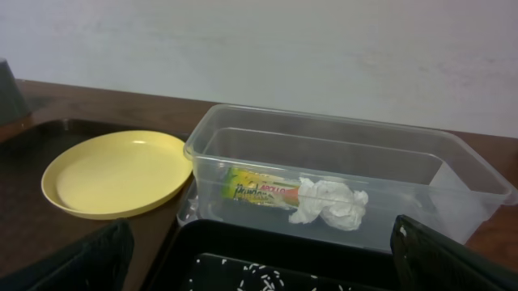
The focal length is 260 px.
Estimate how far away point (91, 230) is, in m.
0.281
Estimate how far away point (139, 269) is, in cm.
24.9
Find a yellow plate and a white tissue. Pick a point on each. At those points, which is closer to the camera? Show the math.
Yellow plate: pixel (121, 173), depth ~ 36.5 cm
White tissue: pixel (328, 200), depth ~ 26.0 cm
Compare the depths: 26.0 < 36.5
Answer: white tissue
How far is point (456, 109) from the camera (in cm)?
57.2
